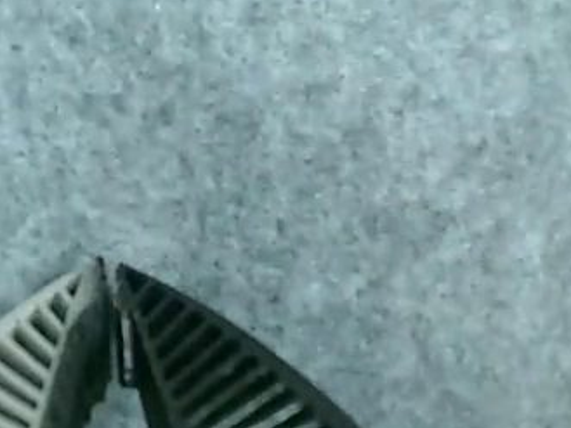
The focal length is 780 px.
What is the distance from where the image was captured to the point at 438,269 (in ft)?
0.563

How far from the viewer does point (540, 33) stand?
0.570 ft

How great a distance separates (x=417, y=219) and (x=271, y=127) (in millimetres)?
38

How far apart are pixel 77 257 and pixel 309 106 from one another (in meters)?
0.054

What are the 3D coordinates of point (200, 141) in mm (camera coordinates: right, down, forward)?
(-16, -14, 147)

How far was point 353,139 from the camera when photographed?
16.0 cm

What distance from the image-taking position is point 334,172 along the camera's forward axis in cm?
15.9

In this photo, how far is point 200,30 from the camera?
0.143 metres

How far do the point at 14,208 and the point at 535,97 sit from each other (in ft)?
0.366

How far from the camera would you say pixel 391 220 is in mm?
166

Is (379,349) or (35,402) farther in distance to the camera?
(379,349)

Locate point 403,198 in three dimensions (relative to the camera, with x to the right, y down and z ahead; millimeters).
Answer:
(24, -3, 166)

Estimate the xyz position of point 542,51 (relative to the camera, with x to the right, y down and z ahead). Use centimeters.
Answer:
(5.4, -3.5, 17.4)

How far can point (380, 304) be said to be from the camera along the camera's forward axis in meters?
0.167

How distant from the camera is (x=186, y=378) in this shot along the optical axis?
12.1cm

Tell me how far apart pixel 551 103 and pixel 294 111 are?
0.197 ft

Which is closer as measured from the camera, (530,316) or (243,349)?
(243,349)

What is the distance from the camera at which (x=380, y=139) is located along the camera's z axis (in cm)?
16.2

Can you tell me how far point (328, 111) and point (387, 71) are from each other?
1.5 centimetres
